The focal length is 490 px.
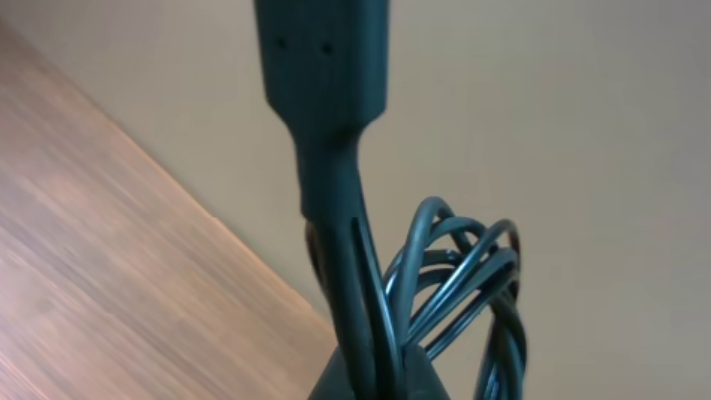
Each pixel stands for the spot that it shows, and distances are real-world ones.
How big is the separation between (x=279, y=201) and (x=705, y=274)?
57.2cm

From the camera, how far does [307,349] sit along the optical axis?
663mm

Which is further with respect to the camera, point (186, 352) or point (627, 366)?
point (627, 366)

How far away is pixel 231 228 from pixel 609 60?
22.17 inches

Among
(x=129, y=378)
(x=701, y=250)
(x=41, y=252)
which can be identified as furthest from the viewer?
(x=701, y=250)

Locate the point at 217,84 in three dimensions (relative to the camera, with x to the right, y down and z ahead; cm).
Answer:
(-19.2, -16.1, 69.0)

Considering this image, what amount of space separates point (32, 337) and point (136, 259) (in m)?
0.153

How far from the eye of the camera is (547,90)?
0.568 m

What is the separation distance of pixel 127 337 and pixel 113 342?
0.016m

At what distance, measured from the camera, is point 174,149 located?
2.420ft

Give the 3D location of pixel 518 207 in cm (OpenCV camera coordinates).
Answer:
(21.3, 1.0, 62.0)

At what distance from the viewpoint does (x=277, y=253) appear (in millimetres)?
741

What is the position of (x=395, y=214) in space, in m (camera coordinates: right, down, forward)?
(0.057, 0.021, 0.673)

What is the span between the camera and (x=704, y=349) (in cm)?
60.0

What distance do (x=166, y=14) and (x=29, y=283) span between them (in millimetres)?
393

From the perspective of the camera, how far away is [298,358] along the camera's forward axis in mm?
641

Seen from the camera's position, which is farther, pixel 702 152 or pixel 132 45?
pixel 132 45

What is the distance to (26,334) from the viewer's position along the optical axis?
0.449 metres

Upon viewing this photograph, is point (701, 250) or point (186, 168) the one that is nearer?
point (701, 250)

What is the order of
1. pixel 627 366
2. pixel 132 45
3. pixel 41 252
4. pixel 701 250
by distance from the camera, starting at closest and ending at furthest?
pixel 41 252
pixel 701 250
pixel 627 366
pixel 132 45

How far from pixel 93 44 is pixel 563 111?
66.1cm

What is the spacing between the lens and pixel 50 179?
0.596m

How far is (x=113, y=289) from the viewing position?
1.770ft
